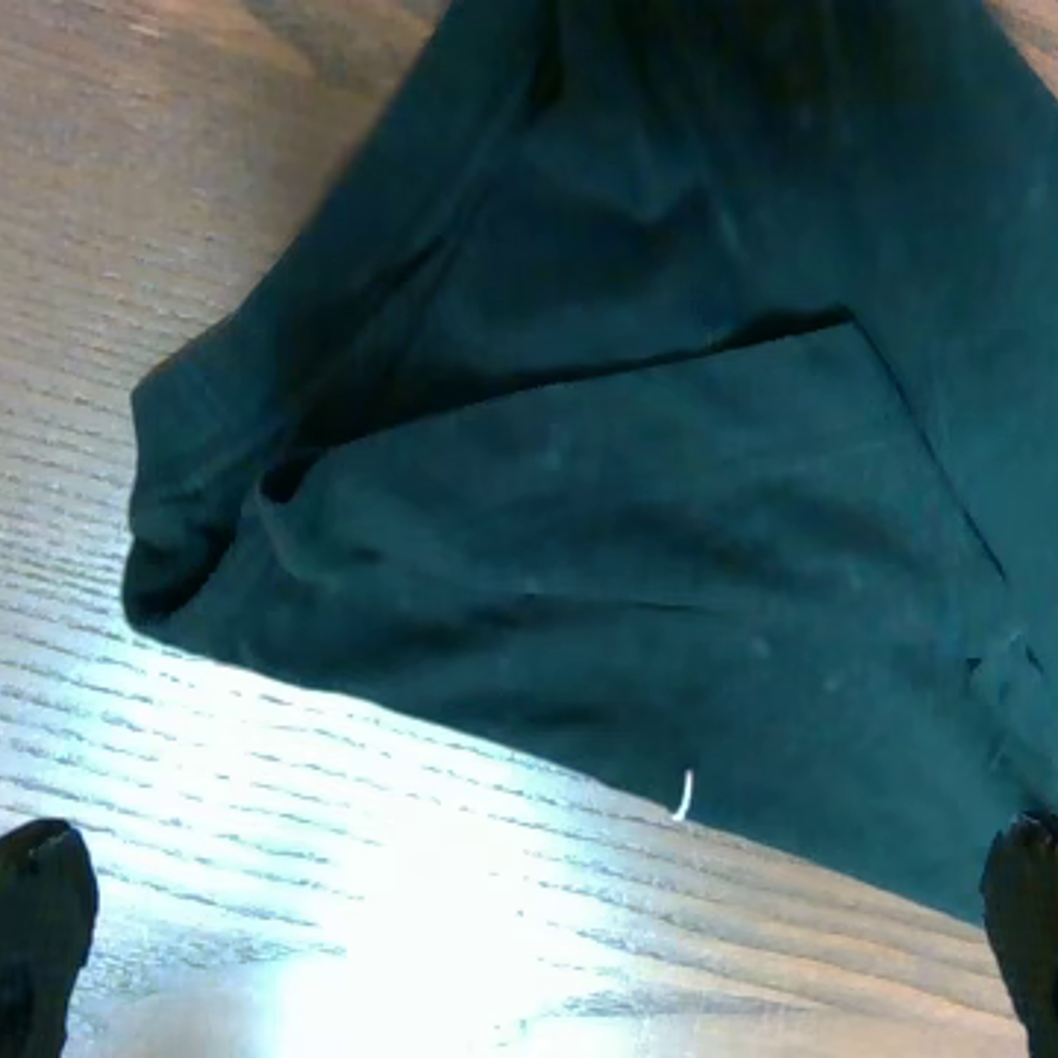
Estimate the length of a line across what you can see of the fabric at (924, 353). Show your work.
Actual size ≈ 18.2 cm
Edge pixels: (759, 836), (1024, 63)
Size in the image = √((1024 - 759)² + (836 - 63)²) = 817 px
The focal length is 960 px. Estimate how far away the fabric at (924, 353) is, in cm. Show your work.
Distance from the camera = focal length × actual size / size in the image = 960 × 18.2 / 817 = 21.4 cm
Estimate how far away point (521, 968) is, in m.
0.233
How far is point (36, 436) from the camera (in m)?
0.192
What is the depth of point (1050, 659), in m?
0.232
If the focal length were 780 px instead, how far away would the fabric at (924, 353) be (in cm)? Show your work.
Distance from the camera = focal length × actual size / size in the image = 780 × 18.2 / 817 = 17.4 cm
